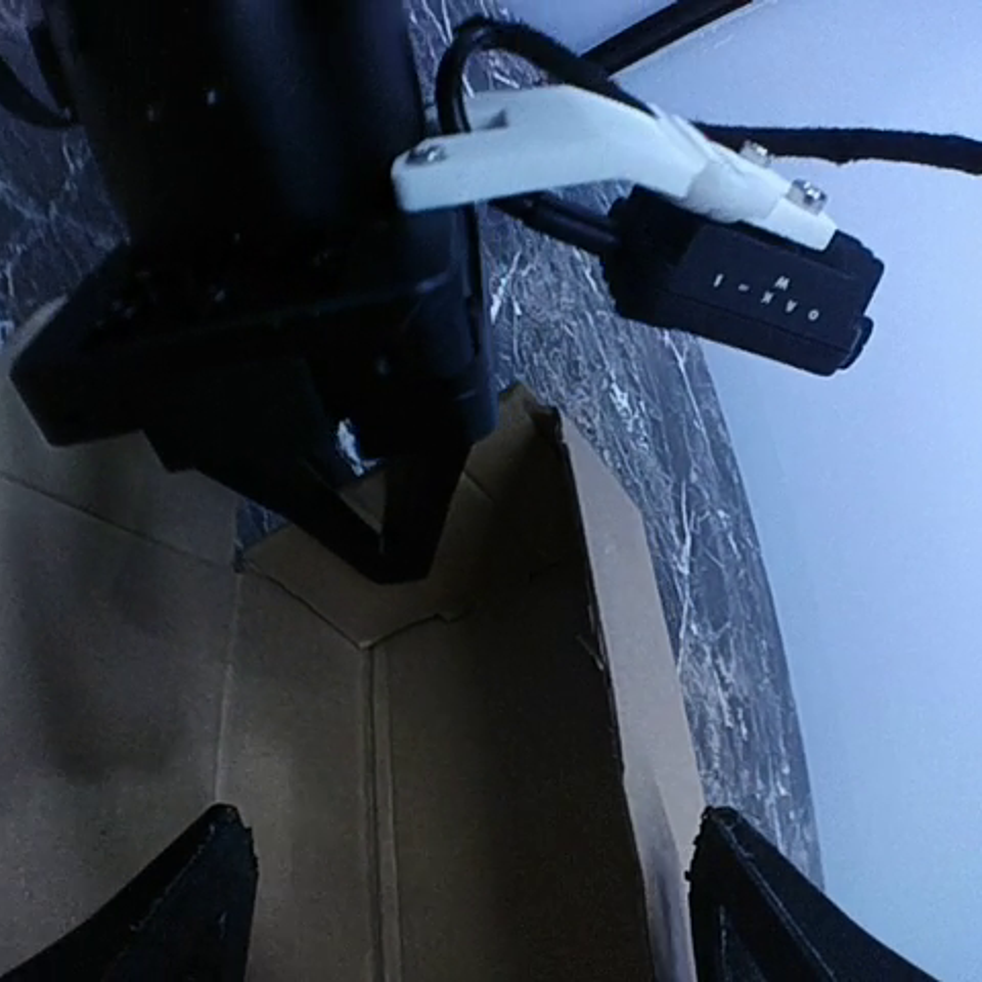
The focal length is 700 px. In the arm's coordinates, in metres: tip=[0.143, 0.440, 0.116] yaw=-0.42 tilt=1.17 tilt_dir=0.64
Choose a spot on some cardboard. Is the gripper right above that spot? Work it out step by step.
Cardboard: pixel (453, 755)
Going straight down, the gripper lands at: (176, 823)
Gap right in the picture ~ 0.062 m
Gap up in the picture ~ 0.023 m
Picture right, in the arm's axes = (cos(yaw), sin(yaw)) = (cos(-0.42), sin(-0.42)) = (0.913, -0.408)
Picture up, in the arm's axes = (-sin(yaw), cos(yaw)) = (0.408, 0.913)
Move = gap right * picture right + gap up * picture up = 0.062 * (0.913, -0.408) + 0.023 * (0.408, 0.913) = (0.066, -0.004) m
Goal = tip + move = (0.143, 0.440) + (0.066, -0.004) = (0.209, 0.436) m
Distance to move = sqrt(0.066**2 + (-0.004)**2) = 0.066 m
Lined up (within 0.02 m)? 0.066 >= 0.02, so no
